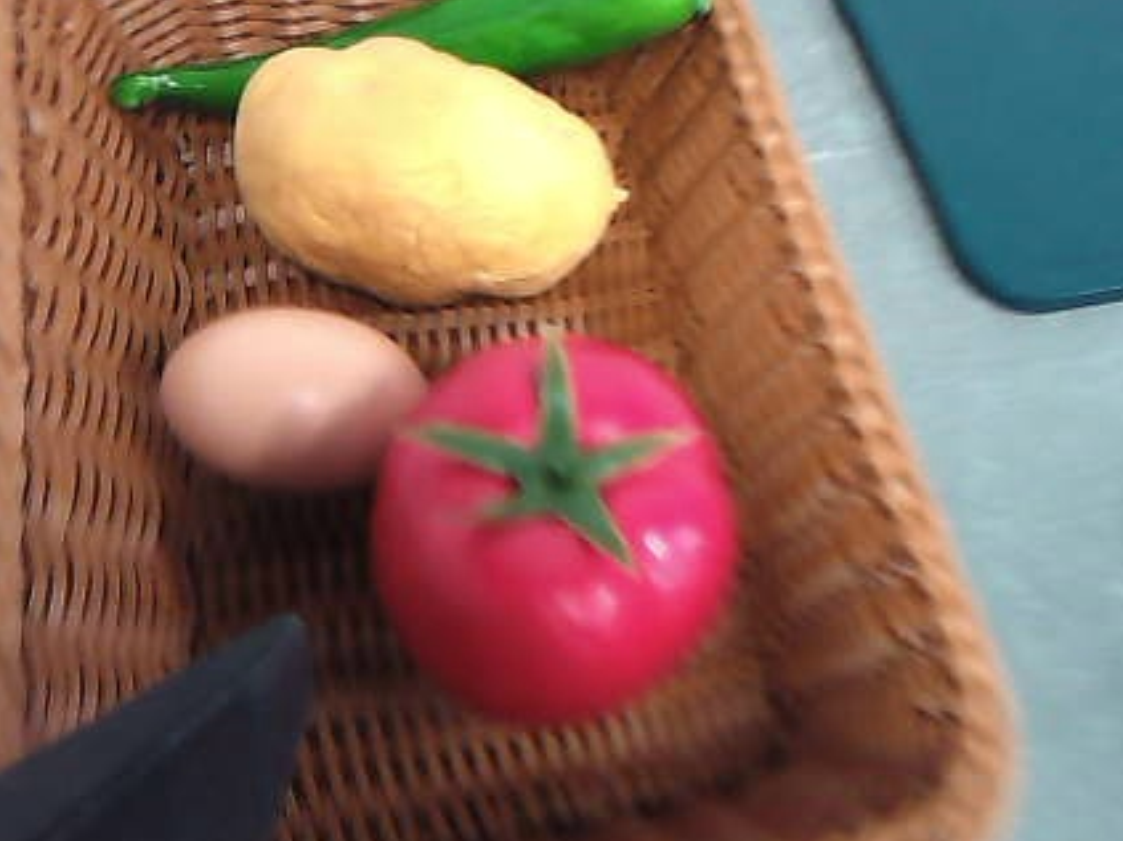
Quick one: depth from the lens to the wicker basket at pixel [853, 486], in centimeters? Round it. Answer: 28 centimeters
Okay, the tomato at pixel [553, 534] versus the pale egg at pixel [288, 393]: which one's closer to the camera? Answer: the tomato
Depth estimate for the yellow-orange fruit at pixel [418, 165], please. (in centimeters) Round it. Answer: 29 centimeters
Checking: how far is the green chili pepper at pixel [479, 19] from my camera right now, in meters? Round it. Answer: 0.34 meters
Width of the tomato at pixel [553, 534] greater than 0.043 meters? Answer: yes
